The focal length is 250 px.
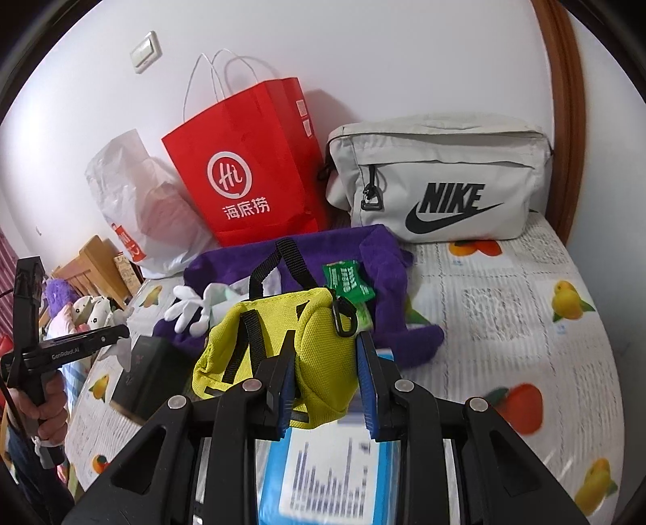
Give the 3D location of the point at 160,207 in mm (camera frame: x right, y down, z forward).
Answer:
(-325, -129, 388)

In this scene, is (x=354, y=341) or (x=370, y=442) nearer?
(x=354, y=341)

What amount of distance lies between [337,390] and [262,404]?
38 mm

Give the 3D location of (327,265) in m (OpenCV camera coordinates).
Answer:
(-0.001, -0.012, 0.341)

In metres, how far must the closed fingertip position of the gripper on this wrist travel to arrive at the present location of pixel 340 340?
0.022

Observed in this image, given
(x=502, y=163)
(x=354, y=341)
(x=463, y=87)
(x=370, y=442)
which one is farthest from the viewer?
(x=463, y=87)

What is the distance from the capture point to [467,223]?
0.299 m

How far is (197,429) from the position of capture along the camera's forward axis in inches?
2.28

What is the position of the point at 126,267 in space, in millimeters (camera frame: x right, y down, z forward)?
(-785, -27, 733)

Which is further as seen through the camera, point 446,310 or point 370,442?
point 446,310

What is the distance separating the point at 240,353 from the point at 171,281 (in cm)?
45.0

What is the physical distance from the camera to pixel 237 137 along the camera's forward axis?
11.93 inches

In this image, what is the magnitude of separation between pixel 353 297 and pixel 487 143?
0.273 meters

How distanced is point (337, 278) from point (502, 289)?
21.0cm

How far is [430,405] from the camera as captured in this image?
63 millimetres

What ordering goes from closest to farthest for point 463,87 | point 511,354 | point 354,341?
point 354,341
point 511,354
point 463,87

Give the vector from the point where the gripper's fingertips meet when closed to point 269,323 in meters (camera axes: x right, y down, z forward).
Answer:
(-0.035, -0.008, 0.009)

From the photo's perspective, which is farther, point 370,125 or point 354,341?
point 370,125

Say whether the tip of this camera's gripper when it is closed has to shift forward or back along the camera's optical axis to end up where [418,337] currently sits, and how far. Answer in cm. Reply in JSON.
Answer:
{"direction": "forward", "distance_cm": 8.1}

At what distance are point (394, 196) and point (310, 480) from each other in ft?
1.057

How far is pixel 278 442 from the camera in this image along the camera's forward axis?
0.493 feet

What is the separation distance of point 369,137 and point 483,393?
1.065ft

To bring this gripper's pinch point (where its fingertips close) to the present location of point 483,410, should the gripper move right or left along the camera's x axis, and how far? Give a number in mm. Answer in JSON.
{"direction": "right", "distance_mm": 46}

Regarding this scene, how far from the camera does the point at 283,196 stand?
1.183 ft

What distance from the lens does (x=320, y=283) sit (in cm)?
34.0

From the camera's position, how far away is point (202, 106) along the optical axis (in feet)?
1.217

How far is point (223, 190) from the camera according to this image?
37.1cm
